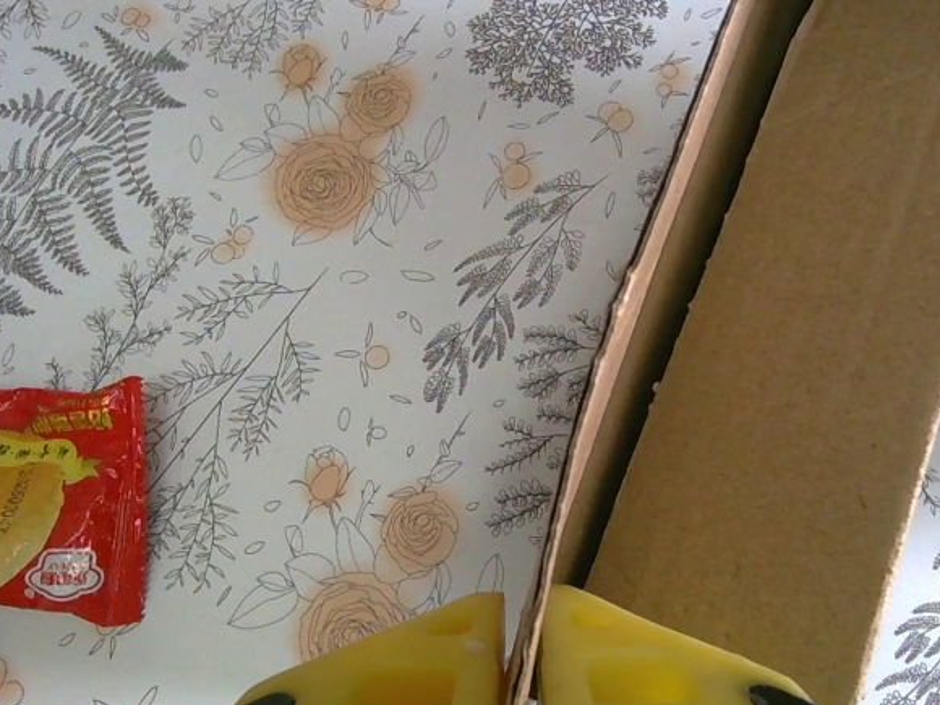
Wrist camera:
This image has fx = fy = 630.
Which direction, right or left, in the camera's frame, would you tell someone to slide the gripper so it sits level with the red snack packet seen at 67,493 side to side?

left

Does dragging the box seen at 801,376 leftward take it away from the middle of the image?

no

